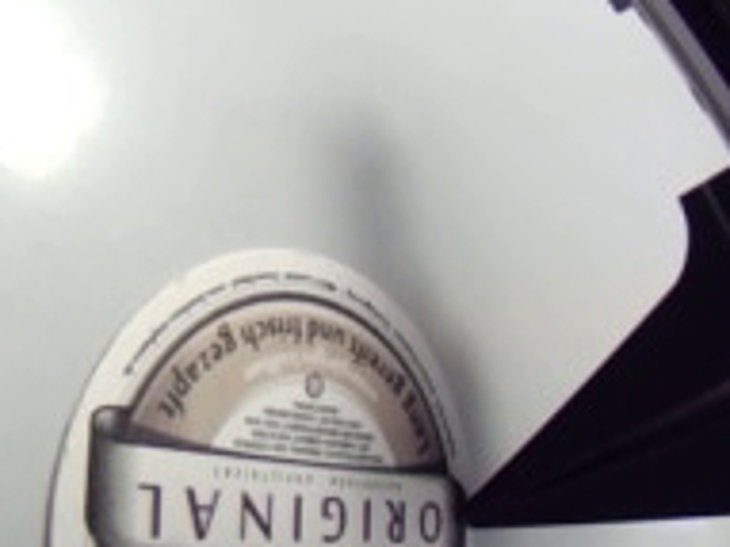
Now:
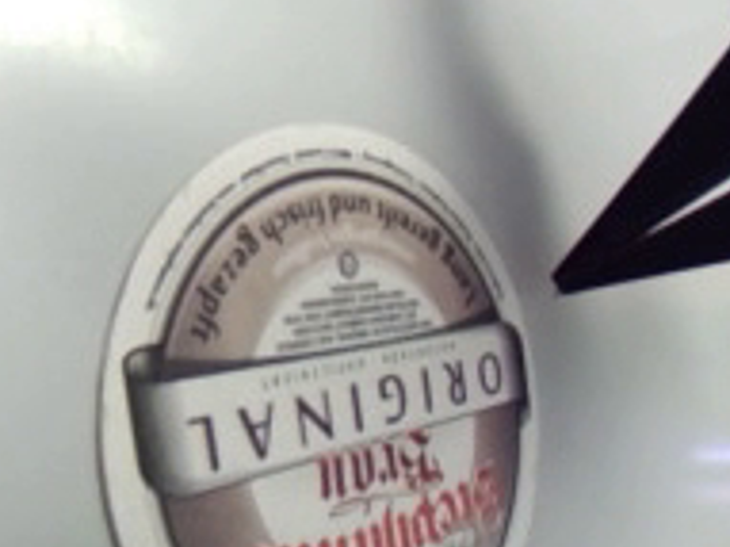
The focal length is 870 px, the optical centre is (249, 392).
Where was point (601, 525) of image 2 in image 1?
out of view
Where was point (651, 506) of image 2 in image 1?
out of view
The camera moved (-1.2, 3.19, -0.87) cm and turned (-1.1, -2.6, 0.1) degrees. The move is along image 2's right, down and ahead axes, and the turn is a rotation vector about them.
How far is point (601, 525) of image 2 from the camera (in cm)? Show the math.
Same point in image 1: out of view, so can't triangulate
Estimated depth ≈ 19.8 cm
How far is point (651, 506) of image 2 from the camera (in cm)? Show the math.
Same point in image 1: out of view, so can't triangulate
Estimated depth ≈ 21.7 cm
